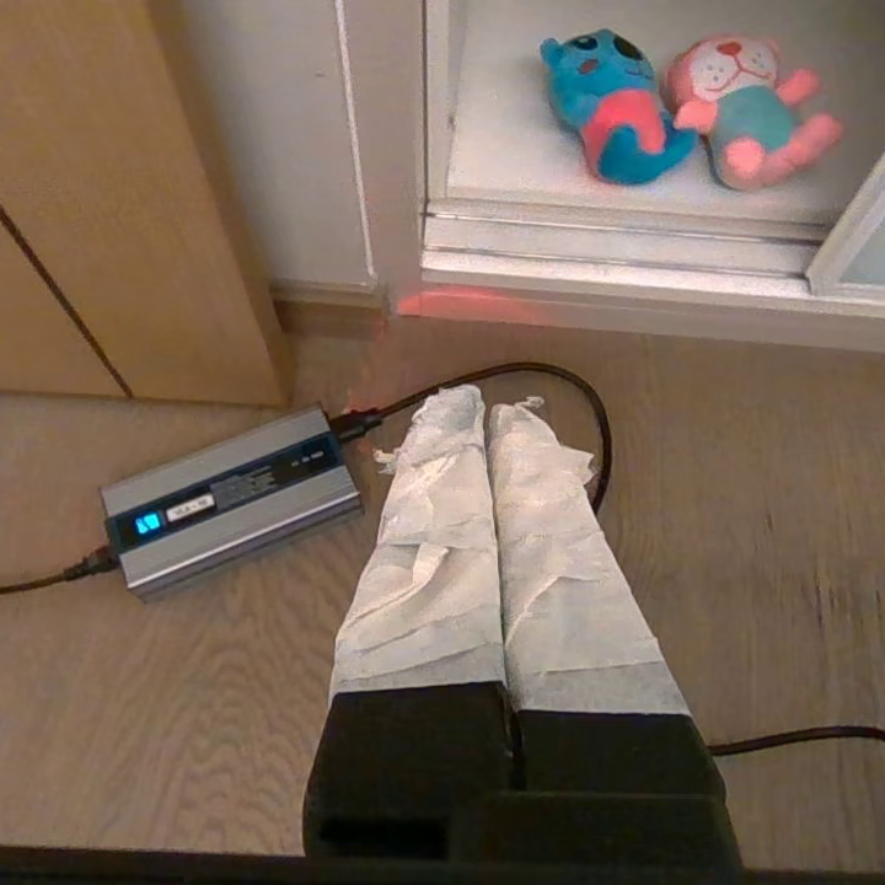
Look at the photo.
measured depth of the grey power box: 72.6 centimeters.
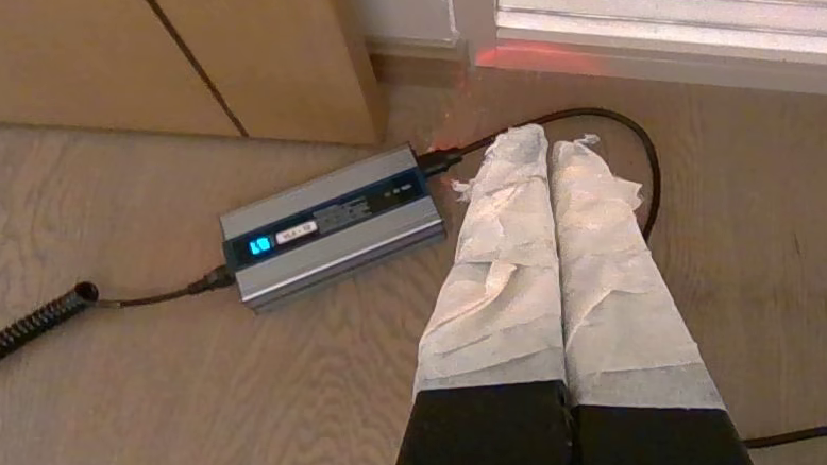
measured depth of the grey power box: 73.2 centimeters.
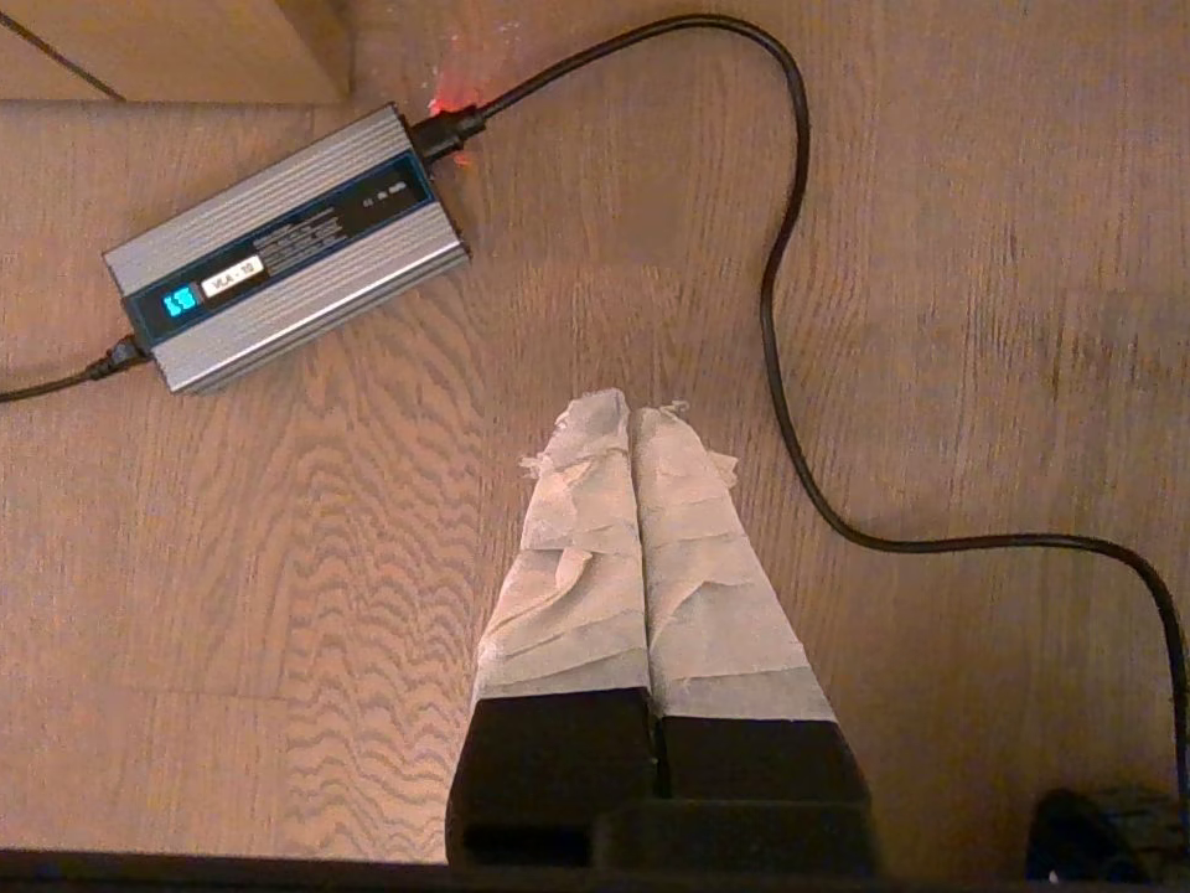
measured depth of the grey power box: 53.2 centimeters.
